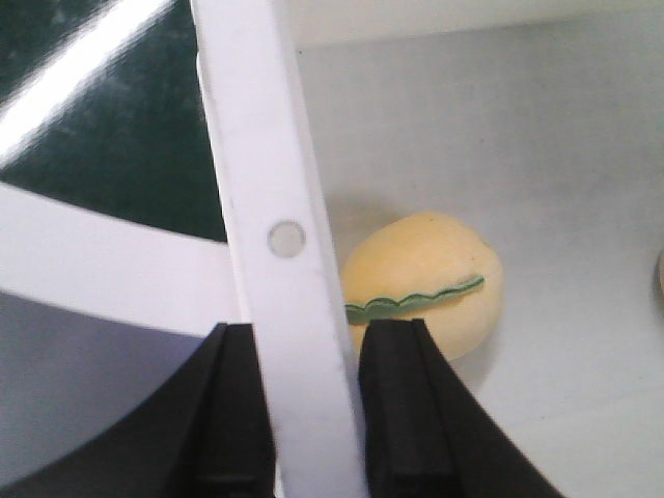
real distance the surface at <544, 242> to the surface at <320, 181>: 15.2 centimetres
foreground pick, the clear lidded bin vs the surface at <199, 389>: no clear lidded bin visible
